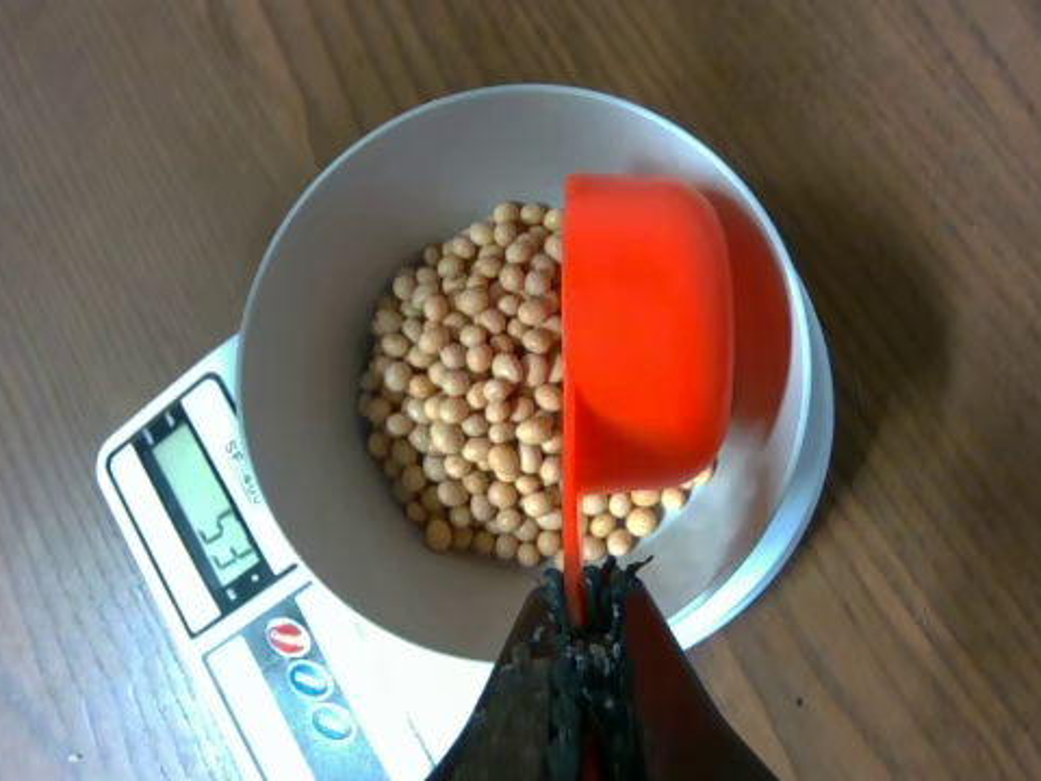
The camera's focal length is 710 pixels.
Would you say the orange scoop at pixel <645, 267> is wider than 0.01 m?
Answer:
yes
Length of the straight line joining the orange scoop at pixel <645, 267> and the bowl at pixel <484, 148>?
Answer:
~0.066 m
How long is it, the orange scoop at pixel <645, 267>?
Answer:
~0.054 m
Hey, which is nearer the camera, the bowl at pixel <484, 148> or the scale at pixel <341, 703>?
Answer:
the bowl
